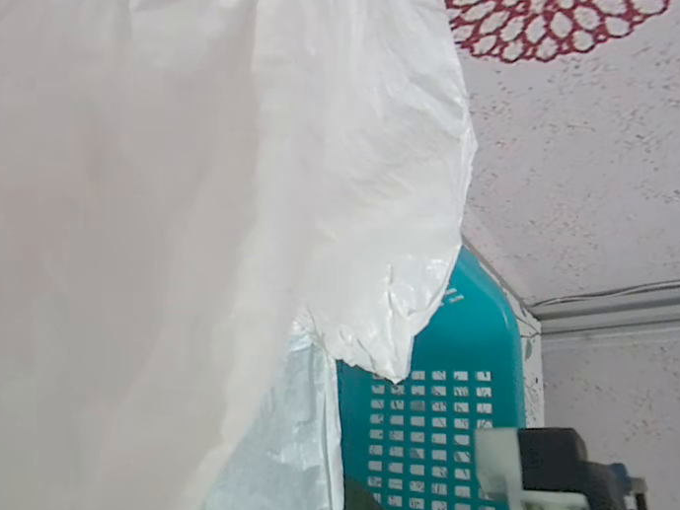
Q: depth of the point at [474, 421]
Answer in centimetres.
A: It's 52.6 cm away.
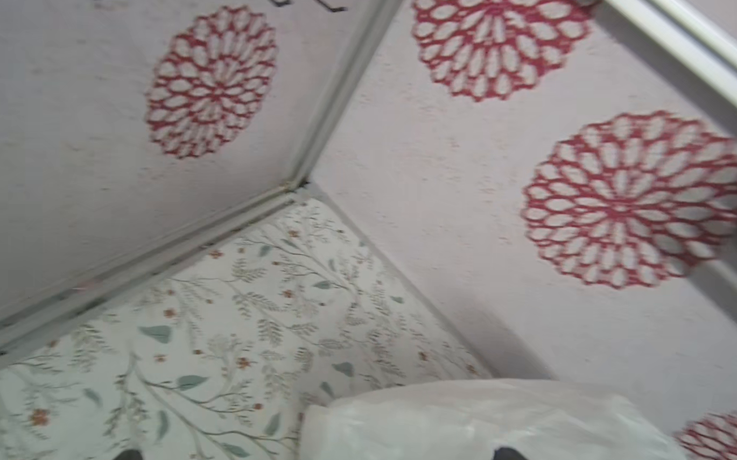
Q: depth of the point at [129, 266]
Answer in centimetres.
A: It's 38.7 cm away.
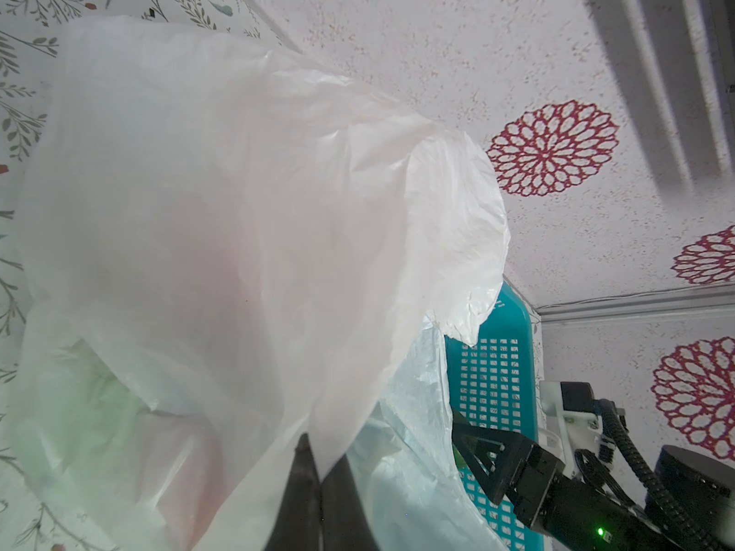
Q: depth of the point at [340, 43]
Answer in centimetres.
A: It's 42.4 cm away.
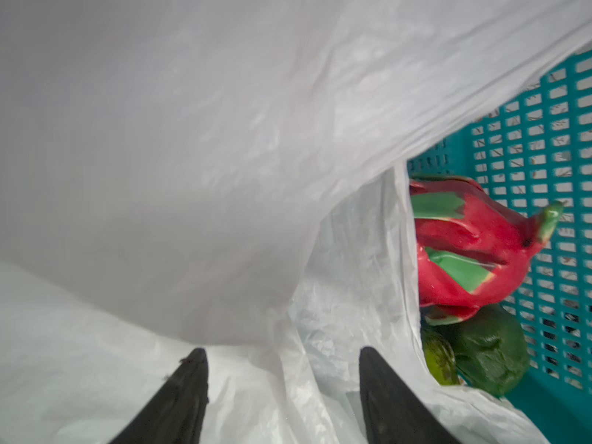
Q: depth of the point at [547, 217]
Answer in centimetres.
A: It's 14.9 cm away.
